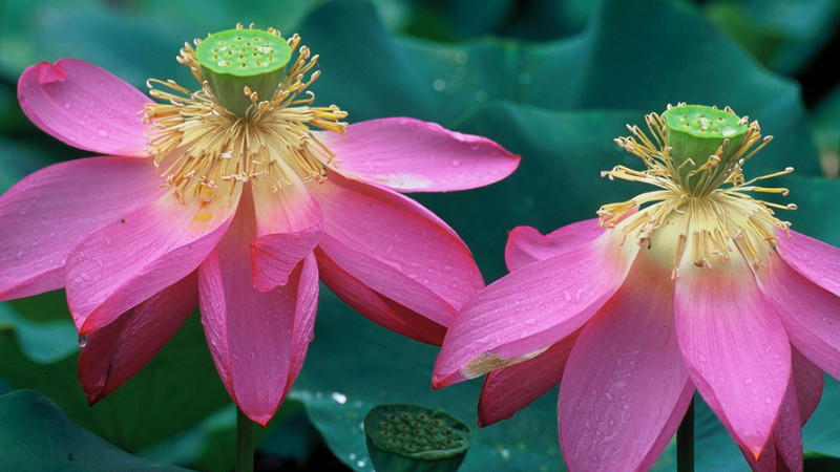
Operator: If you stretched a string from the yellow pollen located at (236, 140) straight to the pink petal located at (255, 320), how long would it be, in cm?
Robot: Around 7.8 centimetres, point to point.
Operator: What is the depth value of the green seed pod located at (243, 66), in cm?
Robot: I'd estimate 53.5 centimetres.
Operator: Point (834, 227) or point (116, 202): which one is farther away from the camera?
Robot: Point (834, 227) is the farther one.
Operator: Estimate how far from the lens the yellow pollen located at (236, 140) is. Answer in cm.
Robot: It's roughly 54.3 centimetres from the lens.
Operator: Estimate the distance between the camera and the pink petal located at (255, 320). Answer in cm.
Robot: The pink petal located at (255, 320) sits about 49.9 centimetres away.
Operator: Could you estimate how far point (174, 223) is from the camera, in cm?
Robot: It's about 52.2 centimetres away.
Operator: At what distance from the camera does point (133, 222) appear, in cm?
Robot: Roughly 51.6 centimetres from the viewpoint.
